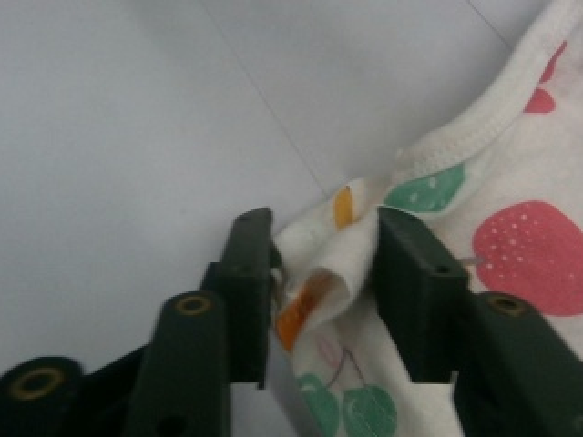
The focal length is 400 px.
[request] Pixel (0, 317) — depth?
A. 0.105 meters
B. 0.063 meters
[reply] A
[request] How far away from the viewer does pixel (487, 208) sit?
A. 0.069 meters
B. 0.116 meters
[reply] B
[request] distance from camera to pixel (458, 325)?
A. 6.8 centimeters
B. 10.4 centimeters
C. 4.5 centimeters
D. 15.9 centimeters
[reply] A
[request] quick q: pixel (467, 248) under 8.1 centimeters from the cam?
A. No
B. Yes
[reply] A
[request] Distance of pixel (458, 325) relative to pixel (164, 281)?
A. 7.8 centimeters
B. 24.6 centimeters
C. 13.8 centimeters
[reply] A
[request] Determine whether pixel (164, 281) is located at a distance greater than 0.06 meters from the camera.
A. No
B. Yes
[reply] B
